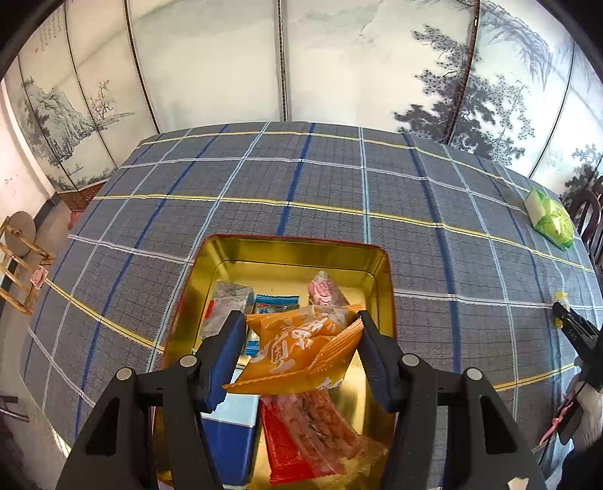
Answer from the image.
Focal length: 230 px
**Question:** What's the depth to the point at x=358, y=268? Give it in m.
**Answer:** 0.238 m

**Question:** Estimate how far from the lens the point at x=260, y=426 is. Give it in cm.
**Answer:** 15.3 cm

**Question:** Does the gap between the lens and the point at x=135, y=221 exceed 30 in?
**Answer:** nope

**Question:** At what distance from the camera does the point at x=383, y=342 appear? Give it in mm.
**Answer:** 83 mm

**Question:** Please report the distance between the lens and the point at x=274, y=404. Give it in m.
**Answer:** 0.151 m

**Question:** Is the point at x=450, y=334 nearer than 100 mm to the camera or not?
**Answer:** nope

